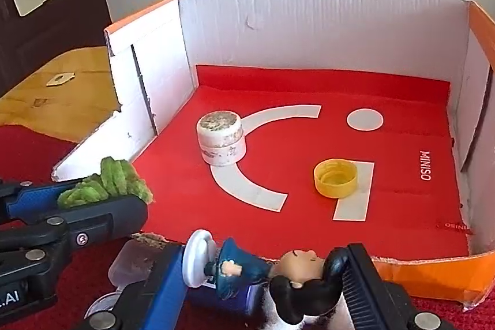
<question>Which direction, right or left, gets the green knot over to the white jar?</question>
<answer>right</answer>
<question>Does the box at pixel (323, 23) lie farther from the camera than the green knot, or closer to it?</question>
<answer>farther</answer>
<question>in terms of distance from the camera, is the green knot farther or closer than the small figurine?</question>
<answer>farther</answer>
